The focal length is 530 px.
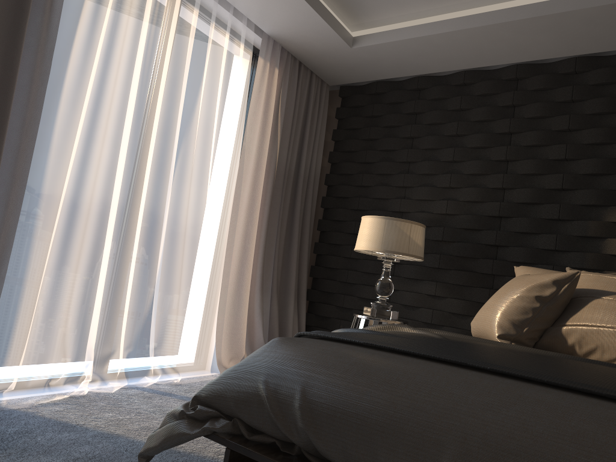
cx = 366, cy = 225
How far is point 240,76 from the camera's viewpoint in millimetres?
3762

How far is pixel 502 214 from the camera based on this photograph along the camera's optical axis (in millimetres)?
3600

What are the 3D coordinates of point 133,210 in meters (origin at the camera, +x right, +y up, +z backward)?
(-1.31, 0.08, -2.97)

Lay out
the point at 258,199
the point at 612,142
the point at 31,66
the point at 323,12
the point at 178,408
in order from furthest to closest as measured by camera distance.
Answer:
1. the point at 258,199
2. the point at 323,12
3. the point at 612,142
4. the point at 31,66
5. the point at 178,408

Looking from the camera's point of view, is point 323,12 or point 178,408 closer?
point 178,408

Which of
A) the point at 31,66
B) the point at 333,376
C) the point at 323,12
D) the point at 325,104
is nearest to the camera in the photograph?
the point at 333,376

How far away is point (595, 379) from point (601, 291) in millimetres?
921

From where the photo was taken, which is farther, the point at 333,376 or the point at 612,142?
the point at 612,142

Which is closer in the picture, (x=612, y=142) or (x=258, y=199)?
(x=612, y=142)

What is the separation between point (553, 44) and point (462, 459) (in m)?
2.93

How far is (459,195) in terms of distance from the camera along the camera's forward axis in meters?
3.83

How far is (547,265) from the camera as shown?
3.37m

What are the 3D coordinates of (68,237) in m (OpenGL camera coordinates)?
(-1.51, -0.06, -2.68)

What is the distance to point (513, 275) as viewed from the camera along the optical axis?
11.5 feet

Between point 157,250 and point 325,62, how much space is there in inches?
80.2

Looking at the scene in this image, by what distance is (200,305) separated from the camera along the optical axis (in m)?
3.59

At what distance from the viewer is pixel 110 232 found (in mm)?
2831

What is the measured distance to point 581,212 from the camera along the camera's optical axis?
131 inches

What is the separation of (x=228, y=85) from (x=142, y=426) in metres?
2.24

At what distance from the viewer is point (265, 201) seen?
3.94 meters

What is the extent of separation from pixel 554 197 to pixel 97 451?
2869mm

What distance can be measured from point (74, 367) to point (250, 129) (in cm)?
191

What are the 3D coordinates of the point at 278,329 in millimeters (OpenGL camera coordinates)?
(-692, -825, -4188)
